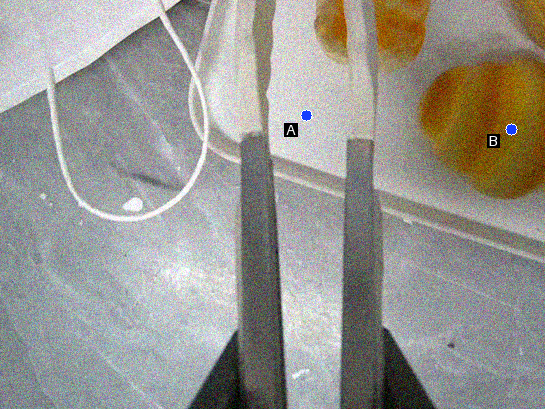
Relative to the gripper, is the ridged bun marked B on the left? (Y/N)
N
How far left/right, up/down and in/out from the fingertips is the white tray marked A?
1 millimeter to the right, then 15 millimeters up, then 134 millimeters forward
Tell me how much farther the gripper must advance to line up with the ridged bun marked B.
82 millimeters
